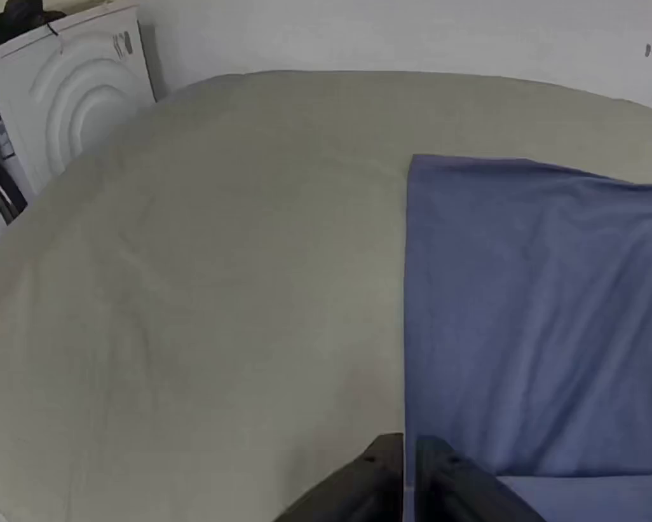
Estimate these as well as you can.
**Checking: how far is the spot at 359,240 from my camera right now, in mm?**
338 mm

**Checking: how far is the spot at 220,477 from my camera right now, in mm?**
197 mm

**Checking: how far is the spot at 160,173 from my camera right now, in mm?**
530 mm

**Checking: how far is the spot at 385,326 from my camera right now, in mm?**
260 mm

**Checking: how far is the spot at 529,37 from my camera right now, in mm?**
796 mm

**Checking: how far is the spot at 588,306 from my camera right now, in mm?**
238 mm

